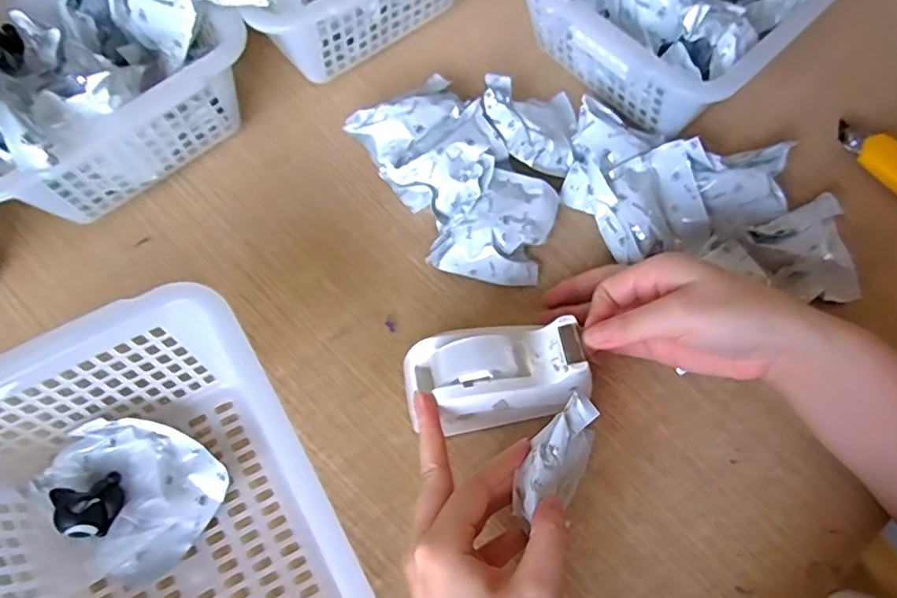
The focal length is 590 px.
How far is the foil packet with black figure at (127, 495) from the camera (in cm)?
35.4
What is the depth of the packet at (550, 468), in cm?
32.3
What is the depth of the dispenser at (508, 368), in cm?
35.8
